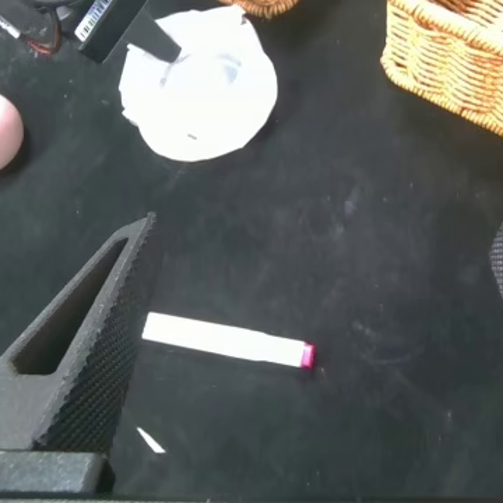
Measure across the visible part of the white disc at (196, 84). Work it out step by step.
Physical size ≈ 10.5 cm
Opposite edges: (120, 98), (274, 71)
Apparent size = √((274 - 120)² + (98 - 71)²) = 156 px
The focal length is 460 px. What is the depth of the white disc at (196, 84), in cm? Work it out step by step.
Distance from the camera = focal length × physical size / apparent size = 460 × 10.5 / 156 = 31.0 cm
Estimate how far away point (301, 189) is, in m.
0.289
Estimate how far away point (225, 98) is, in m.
0.299
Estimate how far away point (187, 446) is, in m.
0.254
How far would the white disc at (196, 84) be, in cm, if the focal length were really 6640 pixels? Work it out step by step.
Distance from the camera = focal length × physical size / apparent size = 6640 × 10.5 / 156 = 446.9 cm
